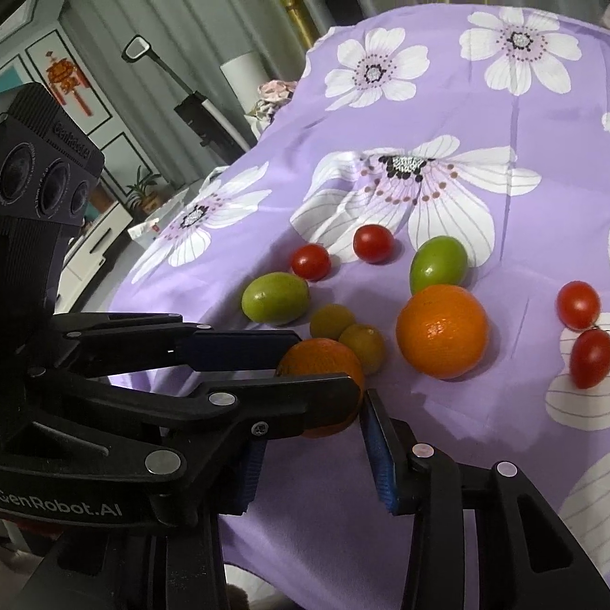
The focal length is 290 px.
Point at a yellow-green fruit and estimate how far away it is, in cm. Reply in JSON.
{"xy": [365, 339], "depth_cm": 14.5}
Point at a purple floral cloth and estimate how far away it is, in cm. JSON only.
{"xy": [529, 136], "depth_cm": 23.0}
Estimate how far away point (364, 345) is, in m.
0.143
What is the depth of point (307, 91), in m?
0.537
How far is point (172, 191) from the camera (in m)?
2.027
